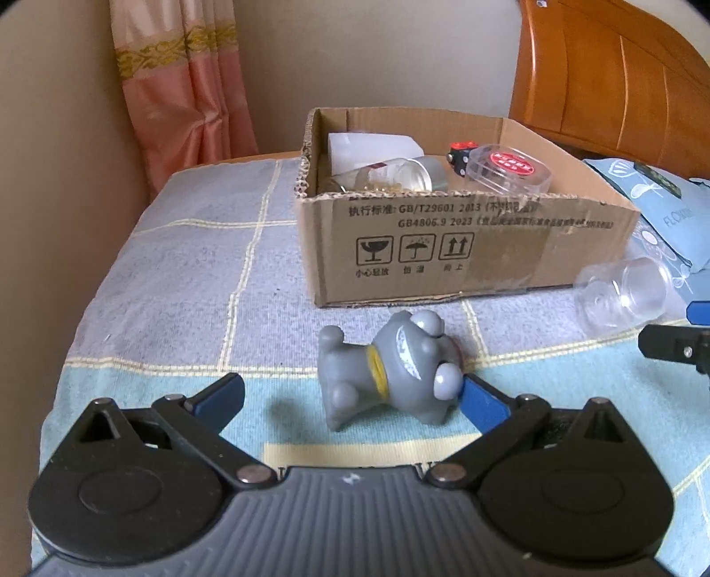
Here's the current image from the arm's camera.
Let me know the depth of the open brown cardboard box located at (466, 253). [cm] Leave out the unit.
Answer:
19
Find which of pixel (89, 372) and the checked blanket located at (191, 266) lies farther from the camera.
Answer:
checked blanket located at (191, 266)
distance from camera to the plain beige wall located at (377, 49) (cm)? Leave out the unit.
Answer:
68
